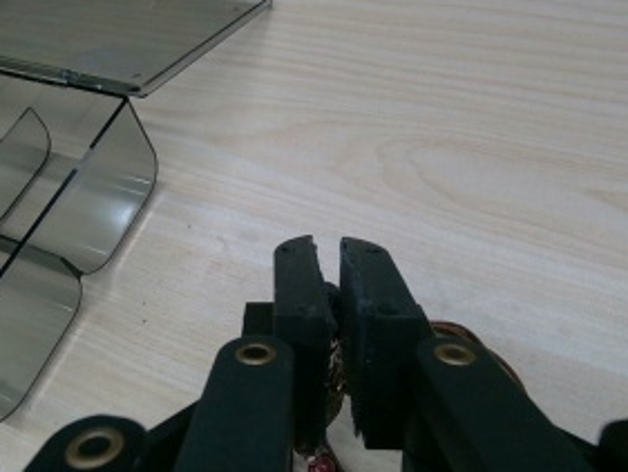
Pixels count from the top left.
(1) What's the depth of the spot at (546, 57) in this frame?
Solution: 9.1 inches
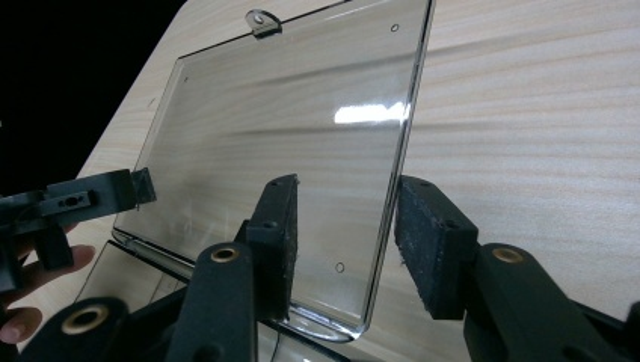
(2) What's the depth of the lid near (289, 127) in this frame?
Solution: 8.8 inches
